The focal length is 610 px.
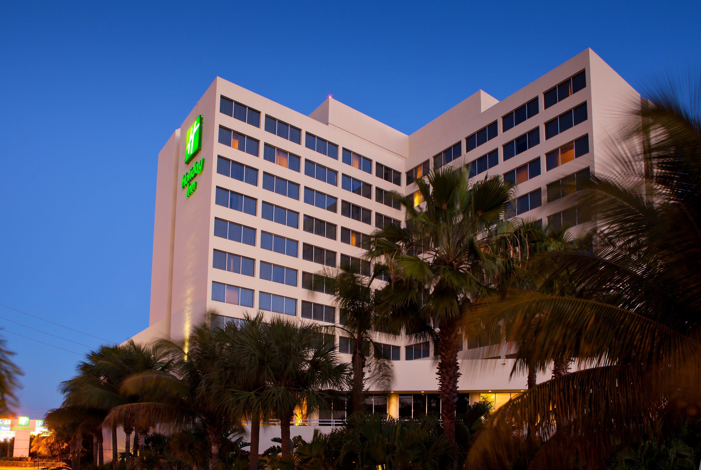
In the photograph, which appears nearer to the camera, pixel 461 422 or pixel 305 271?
pixel 461 422

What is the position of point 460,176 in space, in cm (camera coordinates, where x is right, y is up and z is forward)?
(333, 178, 1855)

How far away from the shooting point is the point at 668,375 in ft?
29.0

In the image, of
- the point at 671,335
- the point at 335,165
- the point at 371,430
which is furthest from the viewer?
the point at 335,165

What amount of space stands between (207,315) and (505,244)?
21.2m

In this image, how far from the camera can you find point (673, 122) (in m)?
8.74

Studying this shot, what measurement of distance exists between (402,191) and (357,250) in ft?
26.1

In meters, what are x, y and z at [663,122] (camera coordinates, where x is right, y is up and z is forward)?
(4.50, 1.62, 8.83)

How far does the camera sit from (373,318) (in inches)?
888

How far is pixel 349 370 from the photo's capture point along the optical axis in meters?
20.4

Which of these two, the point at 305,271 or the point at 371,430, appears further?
the point at 305,271

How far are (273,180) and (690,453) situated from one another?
1452 inches

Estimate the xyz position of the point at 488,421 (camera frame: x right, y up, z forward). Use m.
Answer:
(2.25, -3.04, 10.00)

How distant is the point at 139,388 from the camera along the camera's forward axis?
22.6m

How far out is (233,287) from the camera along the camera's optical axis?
143ft

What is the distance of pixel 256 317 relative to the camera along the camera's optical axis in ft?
71.2

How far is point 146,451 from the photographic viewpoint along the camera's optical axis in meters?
27.6

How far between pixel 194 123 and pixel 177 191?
685 cm

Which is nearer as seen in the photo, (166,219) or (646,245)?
(646,245)

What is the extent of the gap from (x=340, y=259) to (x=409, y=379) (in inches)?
589

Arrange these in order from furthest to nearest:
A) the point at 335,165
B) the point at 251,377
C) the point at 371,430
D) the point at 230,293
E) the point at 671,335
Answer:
the point at 335,165 > the point at 230,293 > the point at 251,377 > the point at 371,430 > the point at 671,335

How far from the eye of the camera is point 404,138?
59.4 metres

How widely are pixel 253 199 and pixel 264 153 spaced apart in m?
3.84
